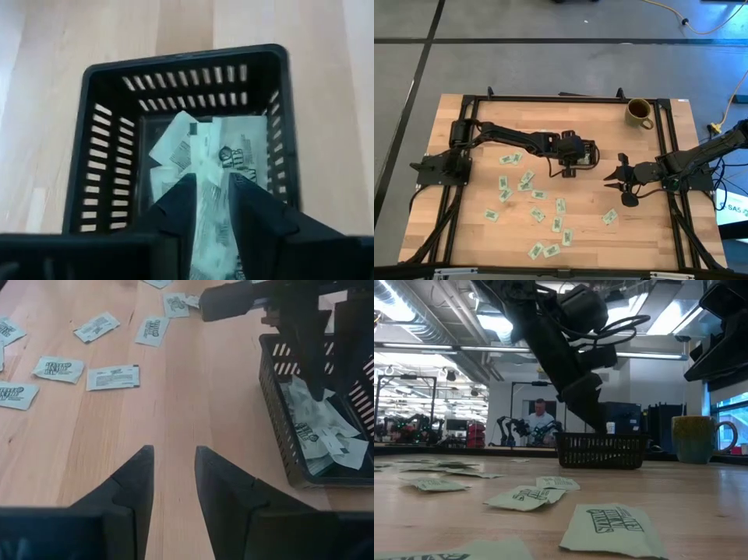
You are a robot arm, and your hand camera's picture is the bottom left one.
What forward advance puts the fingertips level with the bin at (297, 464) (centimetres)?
~6.7 centimetres
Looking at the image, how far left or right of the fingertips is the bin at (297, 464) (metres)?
0.099 metres right
